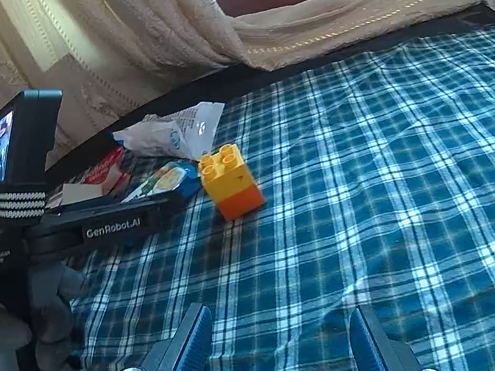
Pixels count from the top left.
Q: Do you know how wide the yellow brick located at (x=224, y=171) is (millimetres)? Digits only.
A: 31
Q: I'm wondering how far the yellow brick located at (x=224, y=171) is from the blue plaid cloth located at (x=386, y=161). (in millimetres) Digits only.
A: 110
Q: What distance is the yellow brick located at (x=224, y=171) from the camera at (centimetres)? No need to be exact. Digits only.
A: 22
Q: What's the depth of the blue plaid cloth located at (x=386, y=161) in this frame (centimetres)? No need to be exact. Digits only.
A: 22
